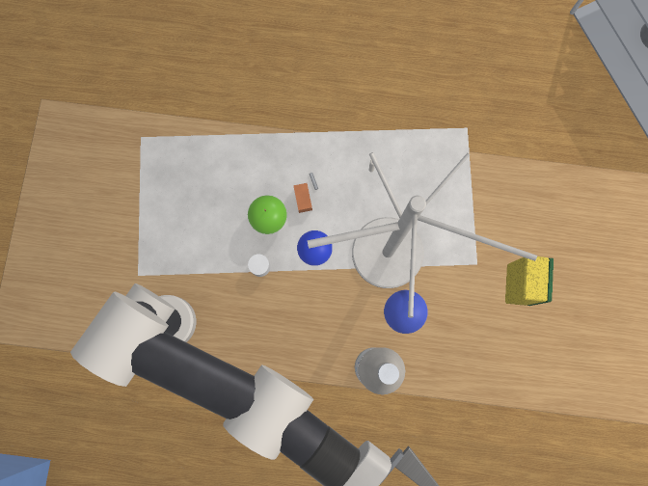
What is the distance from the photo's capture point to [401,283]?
1198 mm

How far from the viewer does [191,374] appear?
72.7 centimetres

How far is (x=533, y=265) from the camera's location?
0.813 meters

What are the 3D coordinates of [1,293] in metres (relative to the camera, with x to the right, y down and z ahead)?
(-0.632, 0.099, 1.216)

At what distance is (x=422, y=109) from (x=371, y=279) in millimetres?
964

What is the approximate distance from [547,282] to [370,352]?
31.9cm

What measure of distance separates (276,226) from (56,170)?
18.63 inches

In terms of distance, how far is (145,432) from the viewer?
1825 millimetres

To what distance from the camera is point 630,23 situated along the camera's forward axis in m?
1.879

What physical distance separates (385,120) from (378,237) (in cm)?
86.6

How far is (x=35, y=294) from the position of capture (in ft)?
3.987

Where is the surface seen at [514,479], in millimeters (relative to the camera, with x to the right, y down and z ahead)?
(561, 698, 1792)

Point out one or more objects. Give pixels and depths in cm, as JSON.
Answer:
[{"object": "ball", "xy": [400, 312], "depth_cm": 76.9}, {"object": "cylinder", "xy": [258, 265], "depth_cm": 118.7}, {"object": "bottle", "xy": [383, 371], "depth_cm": 88.9}]

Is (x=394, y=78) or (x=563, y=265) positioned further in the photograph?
(x=394, y=78)

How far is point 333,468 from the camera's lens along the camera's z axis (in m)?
0.738

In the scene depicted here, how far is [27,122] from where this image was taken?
1.991m

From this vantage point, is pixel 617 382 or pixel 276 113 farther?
pixel 276 113

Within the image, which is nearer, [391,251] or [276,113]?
[391,251]
